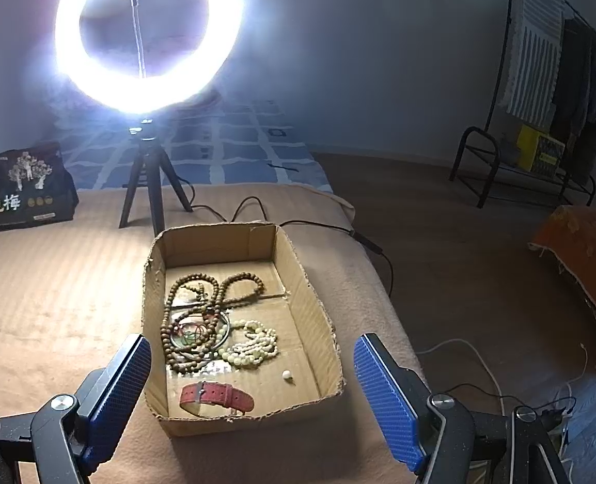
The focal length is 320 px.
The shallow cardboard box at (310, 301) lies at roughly 34.1 cm from the camera.
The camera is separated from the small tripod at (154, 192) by 42.4 cm.
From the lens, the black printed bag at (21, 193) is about 41.5 cm away.
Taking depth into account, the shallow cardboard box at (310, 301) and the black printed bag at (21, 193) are 54.2 cm apart.
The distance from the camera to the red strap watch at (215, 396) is 22.3 cm.
